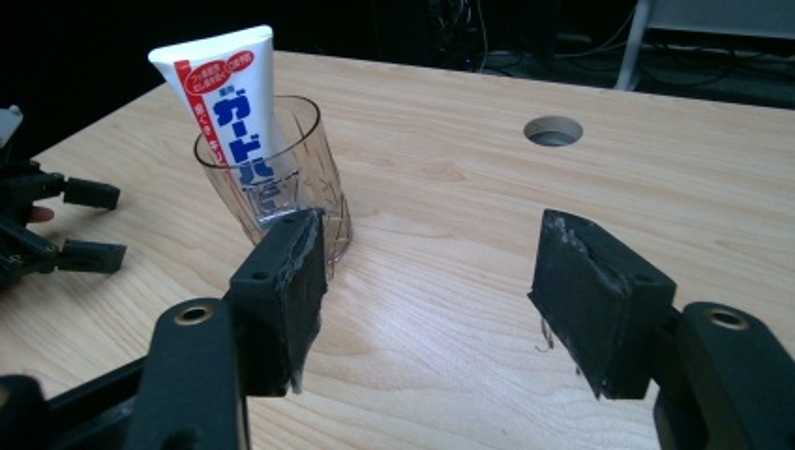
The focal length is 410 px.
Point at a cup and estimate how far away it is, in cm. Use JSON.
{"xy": [302, 186], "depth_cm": 23.8}
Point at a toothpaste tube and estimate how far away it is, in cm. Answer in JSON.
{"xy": [216, 70], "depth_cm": 20.0}
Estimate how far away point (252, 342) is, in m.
0.072
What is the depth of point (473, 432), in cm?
19.9
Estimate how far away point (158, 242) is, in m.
0.340
